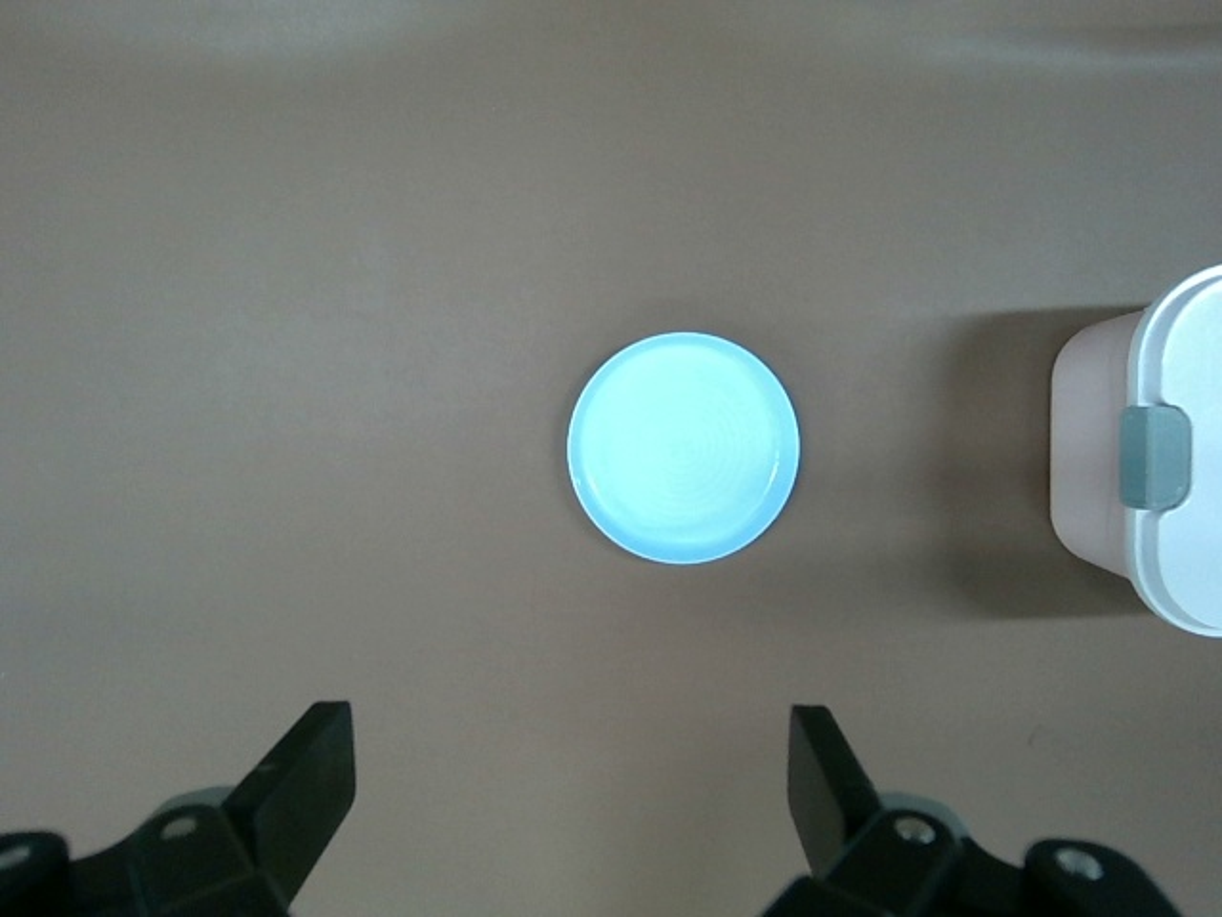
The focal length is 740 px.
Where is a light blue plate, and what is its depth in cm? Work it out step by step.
Position in the image: (684, 425)
Edge pixels: (568, 447), (799, 447)
Size in the image = 799 - 568 = 231 px
True size: about 18.7 cm
Distance from the camera = focal length * true size / size in the image = 740 * 18.7 / 231 = 59.9 cm
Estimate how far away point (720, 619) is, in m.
0.624
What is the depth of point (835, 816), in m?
0.120
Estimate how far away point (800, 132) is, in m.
0.596
